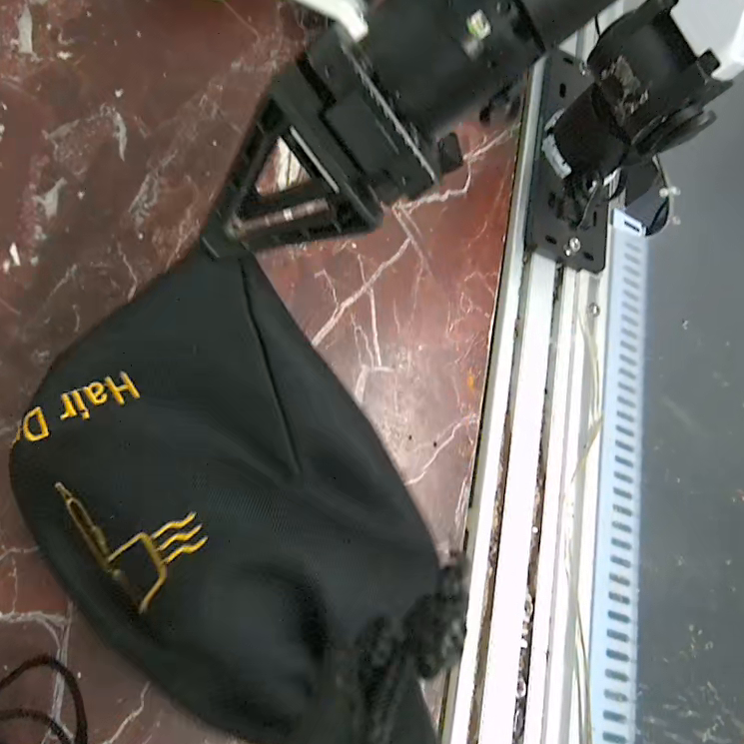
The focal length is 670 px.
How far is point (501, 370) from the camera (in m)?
0.484
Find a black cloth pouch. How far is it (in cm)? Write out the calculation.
Pixel: (218, 507)
Endpoints: (158, 686), (418, 515)
Apparent size = sqrt((418 - 158)^2 + (686 - 515)^2) = 311 px
Actual size: about 14.7 cm
Distance from the camera = focal length * actual size / apparent size = 670 * 14.7 / 311 = 31.7 cm
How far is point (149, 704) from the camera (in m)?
0.339
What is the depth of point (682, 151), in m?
0.634
